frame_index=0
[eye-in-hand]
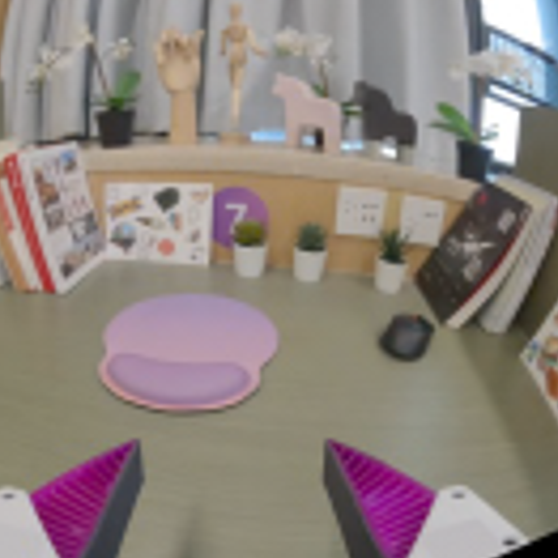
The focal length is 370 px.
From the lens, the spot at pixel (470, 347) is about 51.1 cm away.
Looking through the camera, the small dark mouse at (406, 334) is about 47.1 cm away.
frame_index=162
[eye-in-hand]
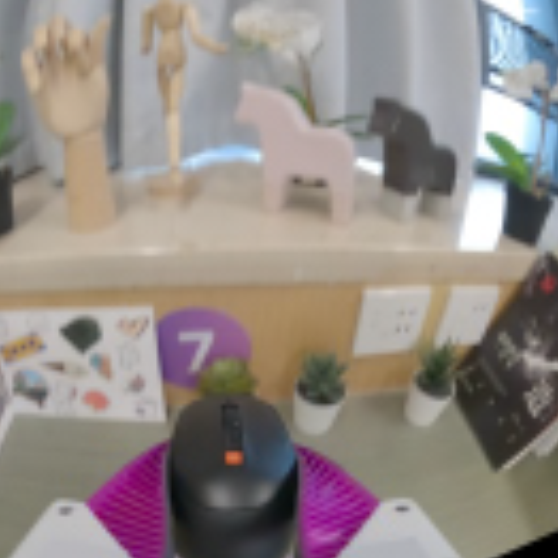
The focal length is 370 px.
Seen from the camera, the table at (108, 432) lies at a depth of 38.5 cm.
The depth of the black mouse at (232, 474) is 11.1 cm.
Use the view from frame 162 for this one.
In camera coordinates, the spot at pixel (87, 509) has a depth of 8.4 cm.
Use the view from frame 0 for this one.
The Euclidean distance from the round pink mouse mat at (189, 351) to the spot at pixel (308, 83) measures 84.4 cm.
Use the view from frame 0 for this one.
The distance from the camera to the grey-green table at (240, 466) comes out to 30.2 cm.
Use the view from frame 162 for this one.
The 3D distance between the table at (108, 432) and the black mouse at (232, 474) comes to 35.1 cm.
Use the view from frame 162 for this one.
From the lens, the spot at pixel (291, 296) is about 38.7 cm away.
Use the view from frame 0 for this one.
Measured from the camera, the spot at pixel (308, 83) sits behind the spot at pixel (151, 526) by 71.8 cm.
